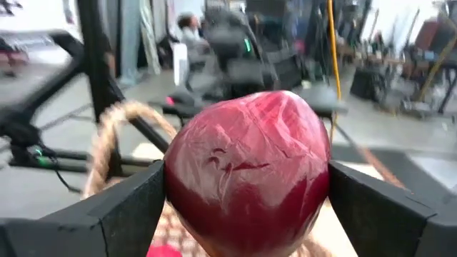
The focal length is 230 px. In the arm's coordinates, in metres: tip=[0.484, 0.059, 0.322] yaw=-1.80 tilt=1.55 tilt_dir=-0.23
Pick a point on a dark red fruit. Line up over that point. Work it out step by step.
Dark red fruit: at (245, 171)
Where the gripper would land: (250, 169)
Offset right in the picture ≈ -0.005 m
Offset up in the picture ≈ -0.022 m
Picture right, in the arm's axes = (cos(yaw), sin(yaw)) = (cos(-1.80), sin(-1.80)) = (-0.227, -0.974)
Picture up, in the arm's axes = (-sin(yaw), cos(yaw)) = (0.974, -0.227)
Move = offset right * picture right + offset up * picture up = -0.005 * (-0.227, -0.974) + (-0.022) * (0.974, -0.227) = (-0.020, 0.010) m
New position = tip + move = (0.484, 0.059) + (-0.020, 0.010) = (0.464, 0.069) m
Length of the move = sqrt((-0.020)^2 + 0.010^2) = 0.022 m
Already lined up (within 0.02 m)? 0.022 >= 0.02, so no
